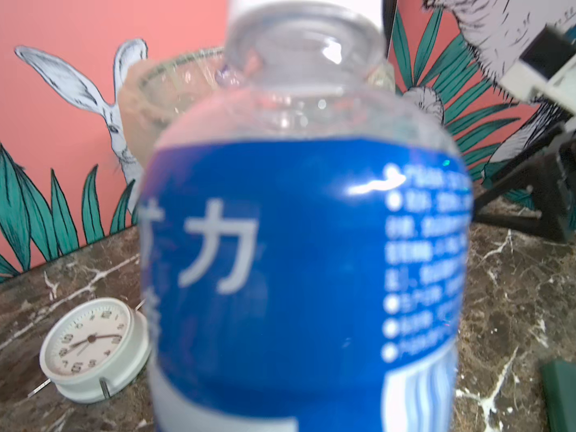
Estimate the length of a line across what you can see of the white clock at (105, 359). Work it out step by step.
True size ≈ 12.0 cm
Opposite edges: (69, 312), (126, 385)
Apparent size = sqrt((126 - 69)^2 + (385 - 312)^2) = 93 px
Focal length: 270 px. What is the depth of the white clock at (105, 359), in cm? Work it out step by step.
Depth = focal length * true size / apparent size = 270 * 12.0 / 93 = 34.8 cm
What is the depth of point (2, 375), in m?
0.360
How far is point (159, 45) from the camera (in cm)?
46.9
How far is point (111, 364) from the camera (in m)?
0.324
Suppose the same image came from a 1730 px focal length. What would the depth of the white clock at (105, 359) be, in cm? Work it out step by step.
Depth = focal length * true size / apparent size = 1730 * 12.0 / 93 = 223.2 cm
